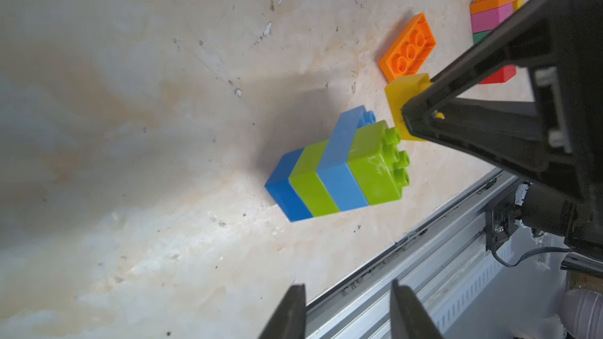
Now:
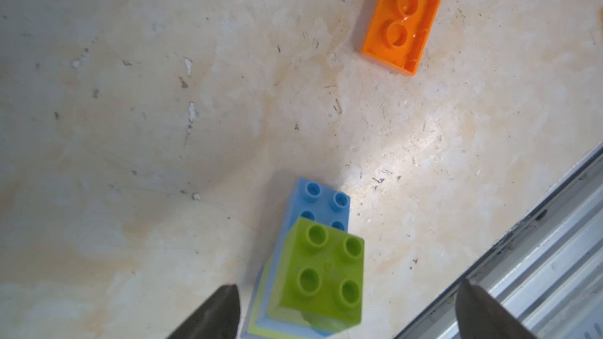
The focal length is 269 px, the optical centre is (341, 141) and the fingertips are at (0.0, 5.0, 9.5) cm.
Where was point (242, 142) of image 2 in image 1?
[290, 72]
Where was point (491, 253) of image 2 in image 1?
[394, 248]
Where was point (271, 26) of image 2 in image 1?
[338, 13]
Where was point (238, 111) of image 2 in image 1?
[297, 50]
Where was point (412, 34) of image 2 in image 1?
[406, 69]
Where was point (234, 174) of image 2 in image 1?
[273, 92]
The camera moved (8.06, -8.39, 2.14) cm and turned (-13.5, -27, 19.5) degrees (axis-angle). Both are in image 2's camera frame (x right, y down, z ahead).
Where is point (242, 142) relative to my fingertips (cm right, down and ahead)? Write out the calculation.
Match in image 1: (290, 72)
Lens distortion: small
With the camera's turn undone = (290, 72) rotated by (13.5, 27, -19.5) degrees = (384, 0)
Disparity in x = 384 − 242 = 142 px
Pixels from centre = 384 − 341 = 43 px
Depth = (focal length × move right − pixels from centre × move ahead) ÷ disparity = (269 × 8.06 − 43 × 2.14) ÷ 142 = (2168.14 − 92.02) ÷ 142 = 2076.12 ÷ 142 = 14.6 cm
Right of the camera = (x − centre x) × depth ÷ focal length = (242 − 341) × 14.6 ÷ 269 = -5.4 cm
Down from the camera = (y − centre y) × depth ÷ focal length = (142 − 141) × 14.6 ÷ 269 = 0.1 cm
From the fingertips = (right, down, depth) − fingertips = (-5.4, 0.1, 14.6) − (0.0, 5.0, 9.5) = (-5.4, -4.9, 5.1) cm
Between the fingers? no
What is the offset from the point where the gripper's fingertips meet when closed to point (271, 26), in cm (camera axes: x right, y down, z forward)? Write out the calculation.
Match in image 1: (338, 13)
Lens distortion: small
With the camera's turn undone = (338, 13) rotated by (13.5, 27, -19.5) degrees = (413, -104)
Disparity in x = 413 − 271 = 142 px
Pixels from centre = 413 − 341 = 72 px
Depth = (focal length × move right − pixels from centre × move ahead) ÷ disparity = (269 × 8.06 − 72 × 2.14) ÷ 142 = (2168.14 − 154.08) ÷ 142 = 2014.06 ÷ 142 = 14.2 cm
Right of the camera ≈ -3.7 cm
Down from the camera ≈ -5.7 cm
From the fingertips = (right, down, depth) − fingertips = (-3.7, -5.7, 14.2) − (0.0, 5.0, 9.5) = (-3.7, -10.7, 4.7) cm
Between the fingers? no
